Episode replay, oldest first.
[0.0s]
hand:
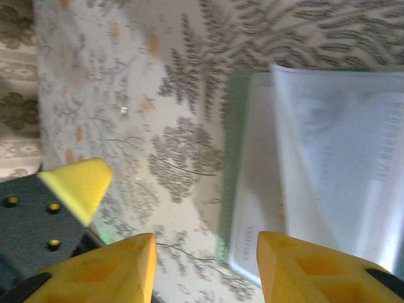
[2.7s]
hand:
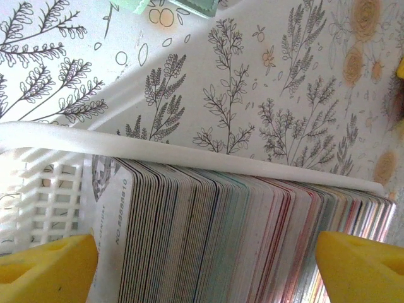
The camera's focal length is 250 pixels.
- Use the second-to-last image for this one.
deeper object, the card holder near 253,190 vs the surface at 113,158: The surface at 113,158.
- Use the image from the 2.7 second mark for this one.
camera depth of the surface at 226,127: 16.2 centimeters.
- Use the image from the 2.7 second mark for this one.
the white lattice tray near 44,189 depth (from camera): 11.9 centimeters.
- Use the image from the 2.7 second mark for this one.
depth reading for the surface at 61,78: 11.2 centimeters.
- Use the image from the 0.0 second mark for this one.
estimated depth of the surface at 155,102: 17.8 centimeters.
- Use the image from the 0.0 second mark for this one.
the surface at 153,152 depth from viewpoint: 18.5 centimeters.
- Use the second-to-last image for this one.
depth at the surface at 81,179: 13.3 centimeters.
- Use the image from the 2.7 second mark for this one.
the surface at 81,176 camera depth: 12.5 centimeters.
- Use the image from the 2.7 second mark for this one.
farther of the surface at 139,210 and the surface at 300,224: The surface at 300,224.
